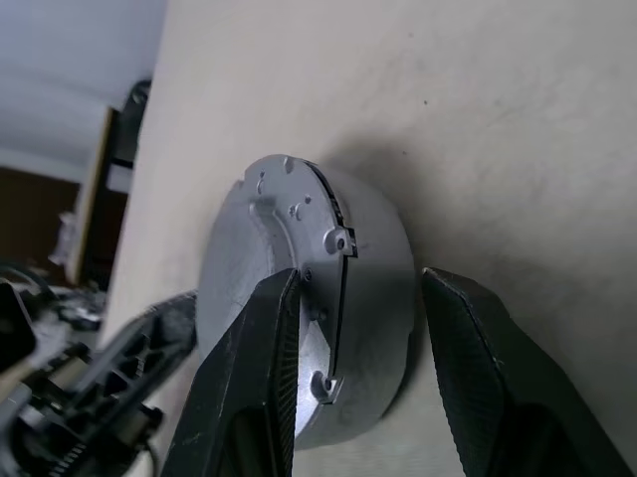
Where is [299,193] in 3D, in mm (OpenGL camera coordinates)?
(-4, 13, -108)

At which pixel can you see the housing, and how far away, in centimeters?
(373, 268), 9.1 centimeters

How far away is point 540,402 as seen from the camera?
0.056 meters

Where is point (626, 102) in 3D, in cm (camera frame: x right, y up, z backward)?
(6.5, 2.8, -8.1)

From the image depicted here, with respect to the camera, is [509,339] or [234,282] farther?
[234,282]

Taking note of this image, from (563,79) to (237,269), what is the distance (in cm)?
10.2

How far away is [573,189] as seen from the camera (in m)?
0.086

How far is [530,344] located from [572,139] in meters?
0.052

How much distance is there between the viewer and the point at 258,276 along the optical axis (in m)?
0.110

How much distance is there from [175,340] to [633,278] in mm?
173

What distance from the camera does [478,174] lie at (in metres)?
0.106

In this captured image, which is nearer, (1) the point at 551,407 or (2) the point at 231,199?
(1) the point at 551,407

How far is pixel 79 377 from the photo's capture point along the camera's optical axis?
16.6 centimetres

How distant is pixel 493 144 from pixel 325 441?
0.292 feet

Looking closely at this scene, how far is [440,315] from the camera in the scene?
0.266 ft

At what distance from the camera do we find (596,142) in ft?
0.274

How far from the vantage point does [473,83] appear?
0.113 m

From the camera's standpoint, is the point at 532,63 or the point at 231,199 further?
the point at 231,199
